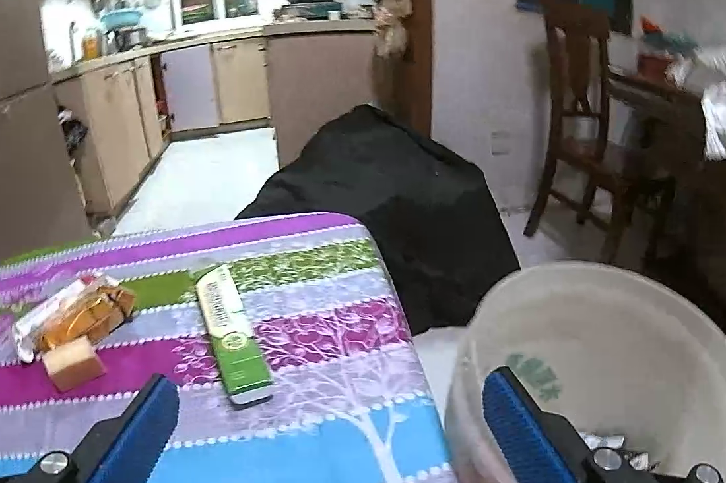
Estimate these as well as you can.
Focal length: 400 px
Which side edge of the image, left or right, would the white bucket at (608, 354) reach if pushed sideways along the longest route out? Answer: Left.
Should the camera swing right or left to bring the small tan block at (73, 369) toward the centre of the view? Answer: Left.
Would a gripper starting at the right edge of the image have more or less risk of hitting the green flat box at (232, 337) than one at the left edge? Answer: Less.
